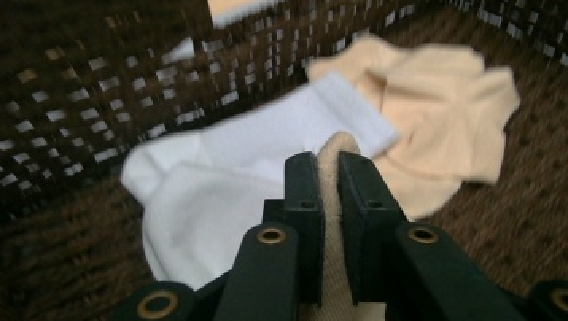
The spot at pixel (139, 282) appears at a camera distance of 17.1 cm.
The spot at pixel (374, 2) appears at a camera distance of 24.9 cm.
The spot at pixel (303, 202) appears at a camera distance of 8.4 cm.
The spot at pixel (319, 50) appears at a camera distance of 24.6 cm.
